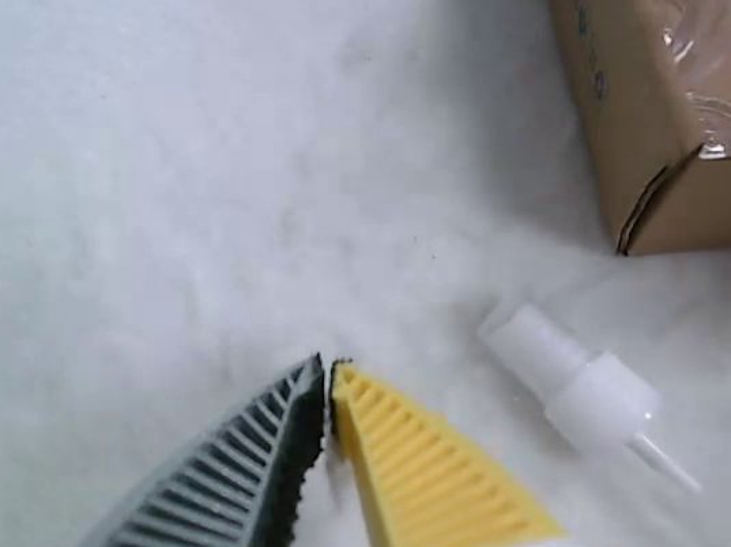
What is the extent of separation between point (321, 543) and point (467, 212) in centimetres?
9.8

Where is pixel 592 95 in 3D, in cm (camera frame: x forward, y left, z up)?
(17.8, -6.6, 5.2)

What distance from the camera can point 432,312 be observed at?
17.0 centimetres

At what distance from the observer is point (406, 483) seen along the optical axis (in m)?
0.09

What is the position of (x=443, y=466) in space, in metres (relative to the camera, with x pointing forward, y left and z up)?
(0.096, -0.012, -0.030)

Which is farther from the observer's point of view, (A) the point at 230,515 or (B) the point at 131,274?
(B) the point at 131,274

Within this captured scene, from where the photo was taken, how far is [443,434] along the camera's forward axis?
4.07 inches

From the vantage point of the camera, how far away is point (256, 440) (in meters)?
0.10

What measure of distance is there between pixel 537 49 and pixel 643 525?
146 millimetres

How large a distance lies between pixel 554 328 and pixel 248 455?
9.6 centimetres

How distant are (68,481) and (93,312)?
4.6cm

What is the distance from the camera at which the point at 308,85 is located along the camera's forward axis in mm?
205

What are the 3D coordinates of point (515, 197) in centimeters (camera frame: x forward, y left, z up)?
(18.2, -4.5, 2.2)

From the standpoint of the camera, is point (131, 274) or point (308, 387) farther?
point (131, 274)

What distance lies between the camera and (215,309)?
175 millimetres

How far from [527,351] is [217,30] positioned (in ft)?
0.50

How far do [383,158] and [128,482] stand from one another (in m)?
0.12

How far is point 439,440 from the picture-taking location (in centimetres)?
10.2

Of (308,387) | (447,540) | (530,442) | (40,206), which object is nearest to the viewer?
(447,540)

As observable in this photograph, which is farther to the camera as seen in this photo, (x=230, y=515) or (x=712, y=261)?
(x=712, y=261)

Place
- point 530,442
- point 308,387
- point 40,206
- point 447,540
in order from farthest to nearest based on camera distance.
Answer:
point 40,206 > point 530,442 > point 308,387 > point 447,540

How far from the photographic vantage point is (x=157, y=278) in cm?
18.0

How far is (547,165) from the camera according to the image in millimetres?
186
